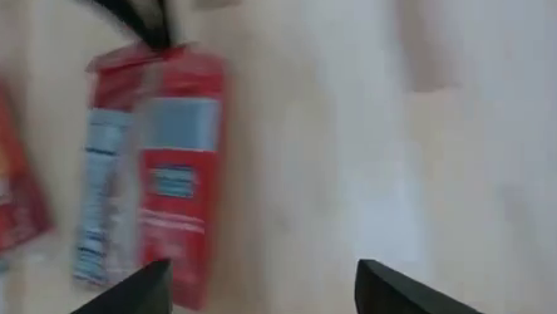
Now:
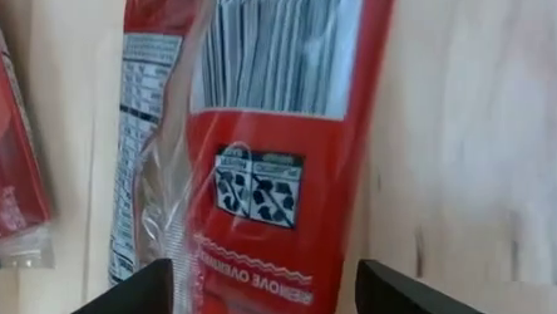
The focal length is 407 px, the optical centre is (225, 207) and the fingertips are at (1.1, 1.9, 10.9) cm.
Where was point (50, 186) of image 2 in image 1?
[46, 205]
